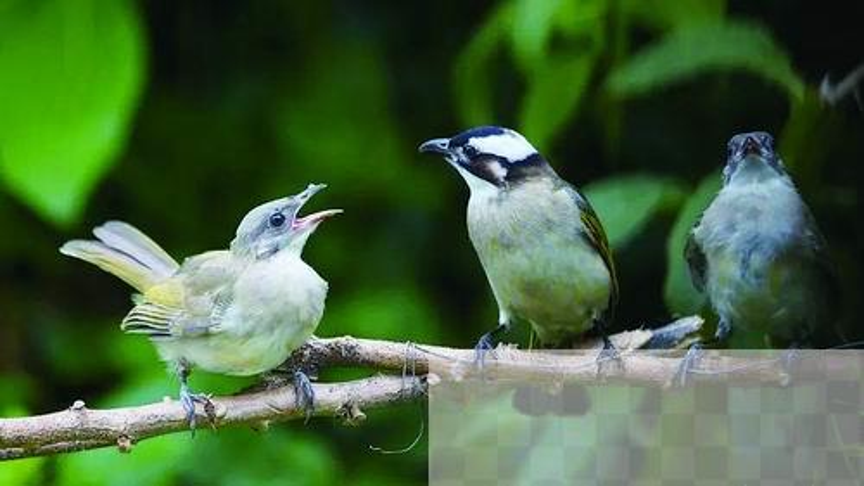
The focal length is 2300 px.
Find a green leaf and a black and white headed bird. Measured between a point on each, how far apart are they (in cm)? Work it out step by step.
Green leaf: pixel (707, 57), depth ≈ 130.3 cm
Black and white headed bird: pixel (533, 237), depth ≈ 114.6 cm
Gap across the image ≈ 14.7 cm
Depth gap = 130.3 - 114.6 = 15.7 cm
Total distance = √(gap across the image² + depth gap²) = √(14.7² + 15.7²) = 21.5 cm
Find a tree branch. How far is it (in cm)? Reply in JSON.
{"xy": [367, 393], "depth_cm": 111.7}
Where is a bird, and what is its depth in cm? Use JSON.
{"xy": [223, 294], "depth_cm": 110.4}
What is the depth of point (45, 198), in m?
1.57
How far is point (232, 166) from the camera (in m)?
1.67
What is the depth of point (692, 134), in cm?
151.4
